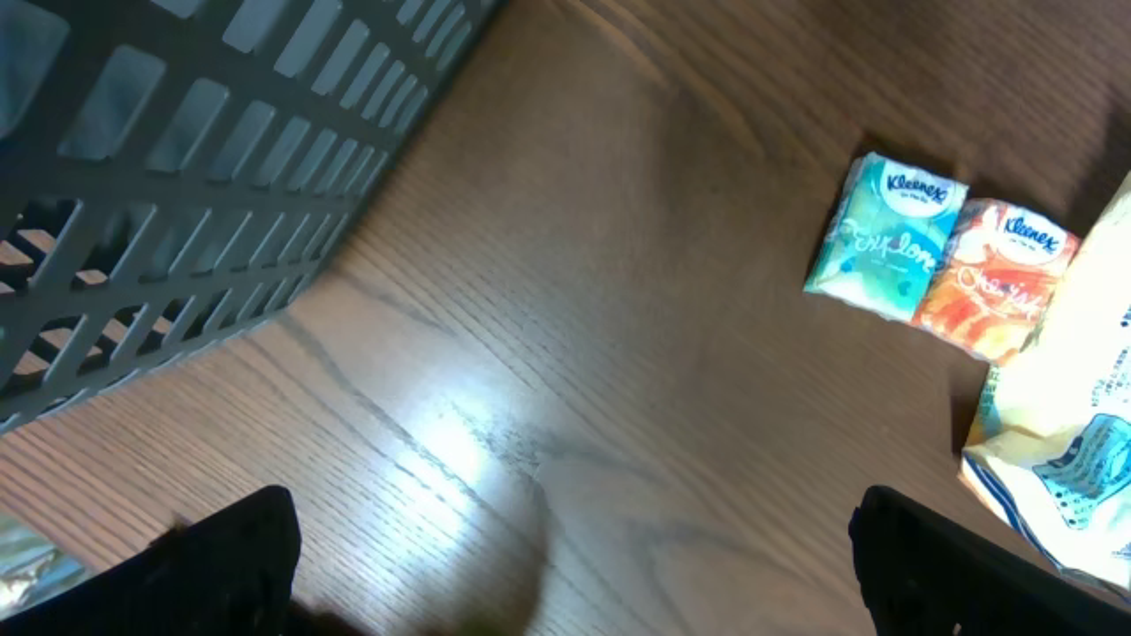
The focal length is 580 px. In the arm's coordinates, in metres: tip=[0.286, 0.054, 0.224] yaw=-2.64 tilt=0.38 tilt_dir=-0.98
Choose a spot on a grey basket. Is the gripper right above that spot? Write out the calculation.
Grey basket: pixel (209, 117)
Spot straight below the gripper: (582, 347)
Error right in the picture ≈ -0.097 m
Error up in the picture ≈ 0.083 m
Picture right, in the arm's axes = (cos(yaw), sin(yaw)) = (cos(-2.64), sin(-2.64)) = (-0.877, -0.481)
Picture up, in the arm's axes = (-sin(yaw), cos(yaw)) = (0.481, -0.877)
Move = error right × picture right + error up × picture up = -0.097 × (-0.877, -0.481) + 0.083 × (0.481, -0.877) = (0.125, -0.026) m
New position = tip + move = (0.286, 0.054) + (0.125, -0.026) = (0.411, 0.028) m
Distance to move = √(0.125² + (-0.026)²) = 0.128 m
Lined up (within 0.02 m)? 0.128 ≥ 0.02, so no
